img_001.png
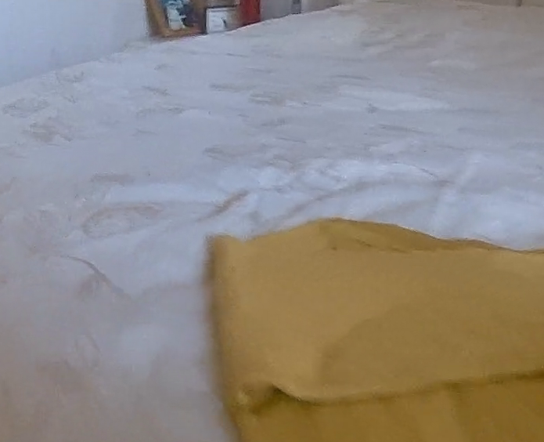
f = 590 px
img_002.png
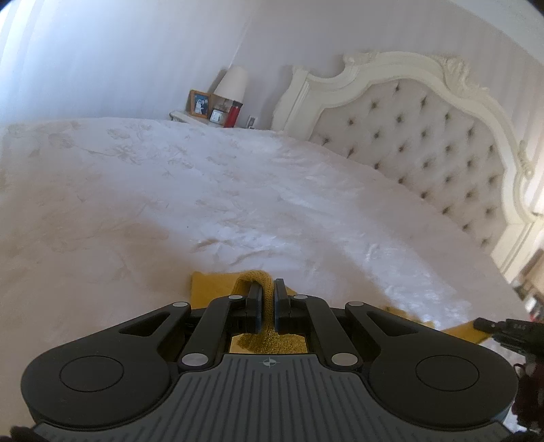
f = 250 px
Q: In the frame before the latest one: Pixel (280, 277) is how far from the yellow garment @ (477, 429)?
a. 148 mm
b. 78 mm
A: a.
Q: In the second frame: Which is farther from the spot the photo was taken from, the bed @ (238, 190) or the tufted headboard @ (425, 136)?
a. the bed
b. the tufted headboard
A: b.
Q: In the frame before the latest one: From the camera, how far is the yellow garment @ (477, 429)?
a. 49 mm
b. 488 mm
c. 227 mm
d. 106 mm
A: c.
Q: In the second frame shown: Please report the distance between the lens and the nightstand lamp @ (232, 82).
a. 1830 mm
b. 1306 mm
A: b.
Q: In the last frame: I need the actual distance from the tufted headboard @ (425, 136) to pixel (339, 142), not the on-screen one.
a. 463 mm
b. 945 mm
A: a.
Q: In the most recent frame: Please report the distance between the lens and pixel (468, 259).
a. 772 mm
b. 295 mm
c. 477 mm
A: a.
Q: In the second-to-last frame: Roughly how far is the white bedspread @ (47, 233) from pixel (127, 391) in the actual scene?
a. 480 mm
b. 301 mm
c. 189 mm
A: c.
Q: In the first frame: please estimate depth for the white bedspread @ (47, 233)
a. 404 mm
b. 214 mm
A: a.
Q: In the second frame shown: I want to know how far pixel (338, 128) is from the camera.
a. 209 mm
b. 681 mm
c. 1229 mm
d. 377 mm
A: c.
